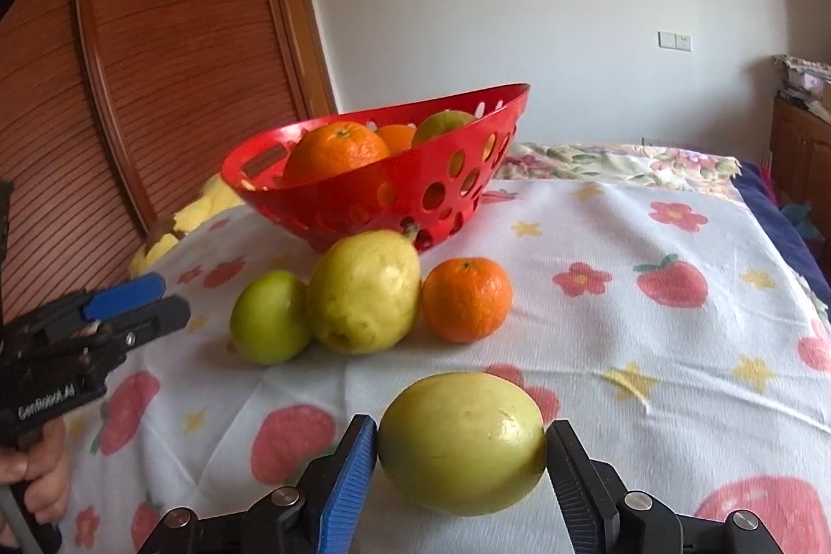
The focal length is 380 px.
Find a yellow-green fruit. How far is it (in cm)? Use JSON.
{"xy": [462, 441], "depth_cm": 10.4}
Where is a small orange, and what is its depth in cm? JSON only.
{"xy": [468, 292], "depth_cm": 17.8}
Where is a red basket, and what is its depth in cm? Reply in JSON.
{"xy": [409, 188], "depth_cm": 20.0}
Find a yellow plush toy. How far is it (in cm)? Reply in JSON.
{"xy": [216, 197], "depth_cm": 63.8}
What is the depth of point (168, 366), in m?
0.221
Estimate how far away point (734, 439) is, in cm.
13.0
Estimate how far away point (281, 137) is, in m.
0.304
